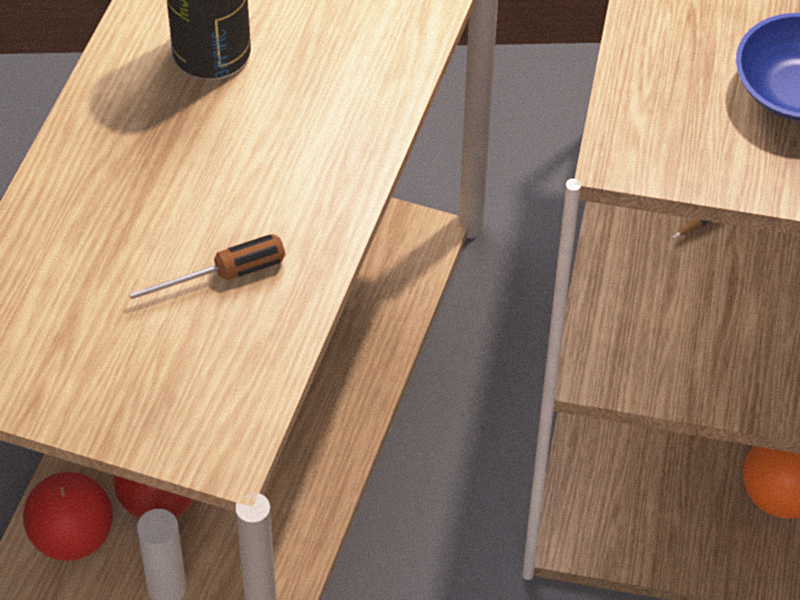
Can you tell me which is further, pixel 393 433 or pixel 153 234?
pixel 393 433

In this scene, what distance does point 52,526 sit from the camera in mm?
1605

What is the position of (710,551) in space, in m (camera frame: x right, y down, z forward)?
(0.224, 0.182, 1.656)

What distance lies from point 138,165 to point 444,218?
39.8 cm

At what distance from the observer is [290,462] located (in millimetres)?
1697

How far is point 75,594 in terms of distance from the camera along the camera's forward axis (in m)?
1.633

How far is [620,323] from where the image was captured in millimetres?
1498

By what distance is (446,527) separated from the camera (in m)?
1.680

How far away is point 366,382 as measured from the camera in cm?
173.8

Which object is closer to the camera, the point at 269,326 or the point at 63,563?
the point at 269,326

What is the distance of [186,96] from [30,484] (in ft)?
1.120

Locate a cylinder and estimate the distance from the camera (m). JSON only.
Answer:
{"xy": [162, 555], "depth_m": 1.569}

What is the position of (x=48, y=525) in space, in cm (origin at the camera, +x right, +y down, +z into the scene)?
(-24.6, 15.8, 160.6)

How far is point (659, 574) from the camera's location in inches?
64.75

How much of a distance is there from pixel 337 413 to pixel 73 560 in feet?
0.742

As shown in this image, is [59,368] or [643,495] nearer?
[59,368]

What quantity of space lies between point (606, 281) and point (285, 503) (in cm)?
31.6

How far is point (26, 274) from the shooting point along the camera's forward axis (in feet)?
4.714
